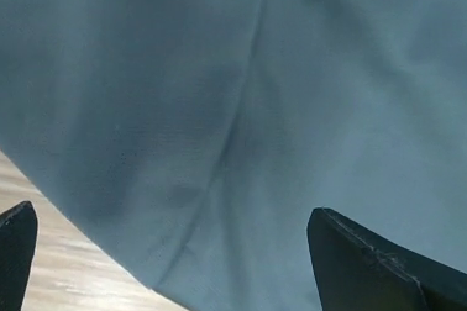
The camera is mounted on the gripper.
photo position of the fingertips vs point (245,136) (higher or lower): Lower.
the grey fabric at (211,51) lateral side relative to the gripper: Right.
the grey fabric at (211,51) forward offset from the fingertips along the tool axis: 5.1 cm.
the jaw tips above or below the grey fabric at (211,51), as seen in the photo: Below.
